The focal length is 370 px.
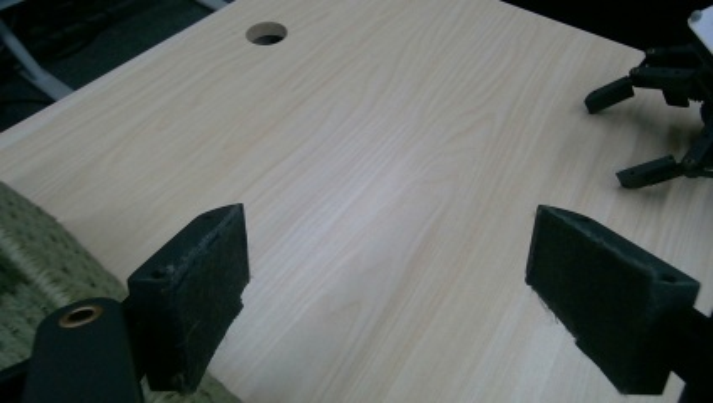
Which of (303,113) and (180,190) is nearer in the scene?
(180,190)

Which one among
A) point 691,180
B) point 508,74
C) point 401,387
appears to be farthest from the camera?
point 508,74

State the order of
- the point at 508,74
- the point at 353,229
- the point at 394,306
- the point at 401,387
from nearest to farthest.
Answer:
1. the point at 401,387
2. the point at 394,306
3. the point at 353,229
4. the point at 508,74

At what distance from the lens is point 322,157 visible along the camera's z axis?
33.5 cm

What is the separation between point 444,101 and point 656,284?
0.34 metres

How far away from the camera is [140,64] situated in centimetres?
40.1

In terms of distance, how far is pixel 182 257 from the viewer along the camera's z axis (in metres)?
0.07

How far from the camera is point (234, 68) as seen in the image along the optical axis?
1.317 ft

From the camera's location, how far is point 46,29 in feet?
4.65

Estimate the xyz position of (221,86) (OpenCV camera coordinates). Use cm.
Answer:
(-14.3, -12.2, 38.4)

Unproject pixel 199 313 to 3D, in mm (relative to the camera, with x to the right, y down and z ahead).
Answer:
(-31, 22, 71)

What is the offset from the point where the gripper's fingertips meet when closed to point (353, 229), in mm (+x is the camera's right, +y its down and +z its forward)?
(-12, 15, 181)

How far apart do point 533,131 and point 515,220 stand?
0.11 metres

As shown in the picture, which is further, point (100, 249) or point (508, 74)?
point (508, 74)

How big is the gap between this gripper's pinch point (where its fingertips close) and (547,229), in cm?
4.4

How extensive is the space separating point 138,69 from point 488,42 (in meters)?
0.41

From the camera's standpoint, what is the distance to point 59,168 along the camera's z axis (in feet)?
1.05

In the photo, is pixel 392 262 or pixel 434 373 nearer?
pixel 434 373

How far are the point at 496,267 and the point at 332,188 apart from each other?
0.15 meters

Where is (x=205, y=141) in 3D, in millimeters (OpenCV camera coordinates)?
(-141, -56, 341)

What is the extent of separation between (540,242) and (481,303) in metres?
0.19

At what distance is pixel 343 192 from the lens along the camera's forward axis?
1.032ft

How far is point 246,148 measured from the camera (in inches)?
13.29

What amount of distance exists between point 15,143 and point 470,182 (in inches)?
16.43

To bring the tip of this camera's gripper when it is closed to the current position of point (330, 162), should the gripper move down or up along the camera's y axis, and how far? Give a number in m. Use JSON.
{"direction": "up", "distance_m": 0.044}

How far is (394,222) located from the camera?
0.30 m

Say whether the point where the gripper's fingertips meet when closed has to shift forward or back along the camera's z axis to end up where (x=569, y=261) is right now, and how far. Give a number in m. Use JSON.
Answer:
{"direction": "back", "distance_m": 0.032}
